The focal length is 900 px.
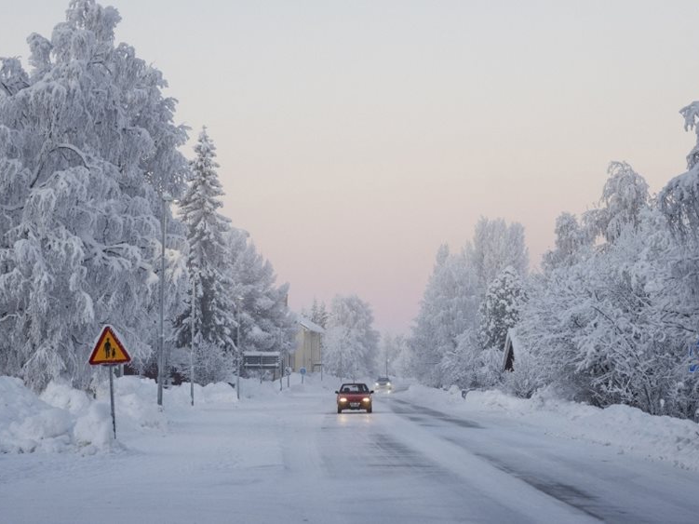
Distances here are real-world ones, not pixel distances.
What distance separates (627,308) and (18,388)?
69.1 ft

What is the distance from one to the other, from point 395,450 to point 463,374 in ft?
192

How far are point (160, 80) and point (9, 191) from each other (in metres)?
9.94

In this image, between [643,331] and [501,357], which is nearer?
[643,331]

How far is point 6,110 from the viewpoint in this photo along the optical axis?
27.2m

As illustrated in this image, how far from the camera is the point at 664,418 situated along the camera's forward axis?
25.1m

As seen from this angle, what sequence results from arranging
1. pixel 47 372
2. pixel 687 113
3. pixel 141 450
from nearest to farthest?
pixel 687 113 → pixel 141 450 → pixel 47 372

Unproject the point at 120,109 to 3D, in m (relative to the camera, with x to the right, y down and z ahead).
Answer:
(-7.58, -5.06, 29.93)

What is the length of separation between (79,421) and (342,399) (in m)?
24.2

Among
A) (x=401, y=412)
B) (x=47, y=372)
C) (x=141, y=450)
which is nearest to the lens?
(x=141, y=450)

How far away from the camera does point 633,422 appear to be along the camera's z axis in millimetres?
25559

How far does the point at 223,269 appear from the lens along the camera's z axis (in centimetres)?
6992

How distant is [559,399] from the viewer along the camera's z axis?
119ft

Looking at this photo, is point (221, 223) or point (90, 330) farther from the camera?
point (221, 223)

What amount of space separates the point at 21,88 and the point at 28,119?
1.27 metres

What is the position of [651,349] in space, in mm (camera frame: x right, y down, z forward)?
(10418, 3014, 30712)

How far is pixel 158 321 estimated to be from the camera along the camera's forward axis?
122 ft

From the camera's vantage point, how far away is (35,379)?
27548 mm

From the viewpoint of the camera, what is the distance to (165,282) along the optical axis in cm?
3470

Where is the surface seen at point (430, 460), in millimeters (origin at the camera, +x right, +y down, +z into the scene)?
(1555, 3804, 17204)

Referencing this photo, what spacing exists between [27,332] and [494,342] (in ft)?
161

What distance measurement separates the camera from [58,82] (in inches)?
1075

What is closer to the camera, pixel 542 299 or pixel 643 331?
pixel 643 331
